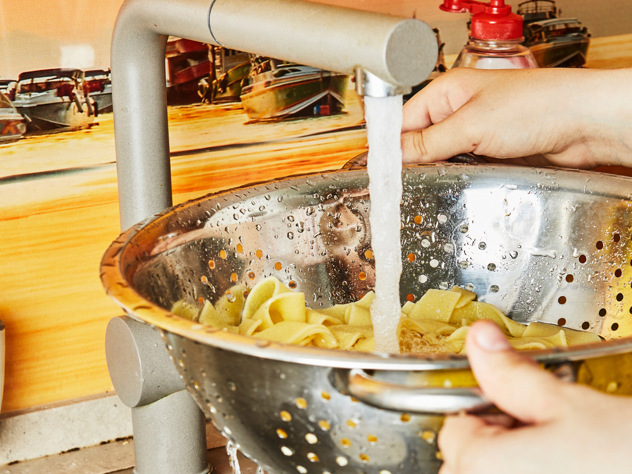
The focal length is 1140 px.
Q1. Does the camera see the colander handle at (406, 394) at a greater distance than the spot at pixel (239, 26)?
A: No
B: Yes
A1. A

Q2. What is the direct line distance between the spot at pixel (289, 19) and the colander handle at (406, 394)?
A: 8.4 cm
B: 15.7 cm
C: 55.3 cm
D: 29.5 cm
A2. B

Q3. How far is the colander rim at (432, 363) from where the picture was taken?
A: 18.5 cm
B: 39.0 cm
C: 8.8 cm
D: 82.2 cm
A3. B

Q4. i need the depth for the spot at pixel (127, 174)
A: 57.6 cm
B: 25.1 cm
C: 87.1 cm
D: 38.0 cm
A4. A

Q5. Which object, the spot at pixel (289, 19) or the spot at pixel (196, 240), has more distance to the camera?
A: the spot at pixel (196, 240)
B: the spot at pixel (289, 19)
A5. A

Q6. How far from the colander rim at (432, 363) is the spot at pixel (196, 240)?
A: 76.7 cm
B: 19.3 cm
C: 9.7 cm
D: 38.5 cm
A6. B

